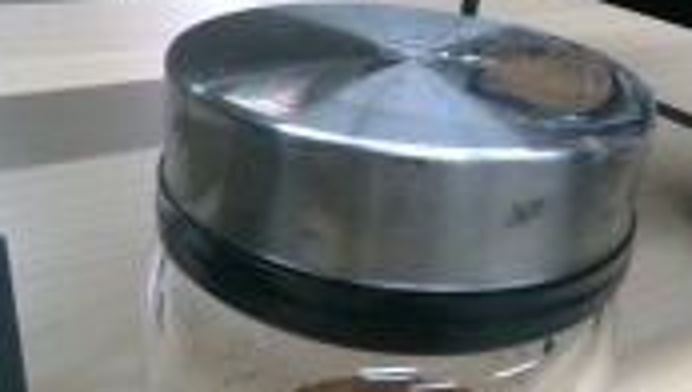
The shiny metal lid located at column 394, row 194 — depth? Answer in a sentence.
Answer: Along the camera's viewing axis, the shiny metal lid located at column 394, row 194 is 10.0 cm out.
Quick sanity check: the spot at pixel column 102, row 142 more than 23 cm out from the camera? (yes/no)
Answer: yes
Which is at a greater distance from the camera, the spot at pixel column 230, row 106 or the spot at pixel column 30, row 298? Answer in a sentence.
Answer: Of the spot at pixel column 230, row 106 and the spot at pixel column 30, row 298, the one sitting further away is the spot at pixel column 30, row 298.
Check: the spot at pixel column 306, row 190 nearer than 6.3 cm to camera? (yes/no)
Answer: no
What's the depth to the spot at pixel column 126, row 62? Answer in a sentence.
Answer: The camera sees the spot at pixel column 126, row 62 at a depth of 54.7 cm.
How far into the scene is the spot at pixel column 366, row 330, counting from the camera? Answer in a sentence.
Answer: Along the camera's viewing axis, the spot at pixel column 366, row 330 is 10.8 cm out.
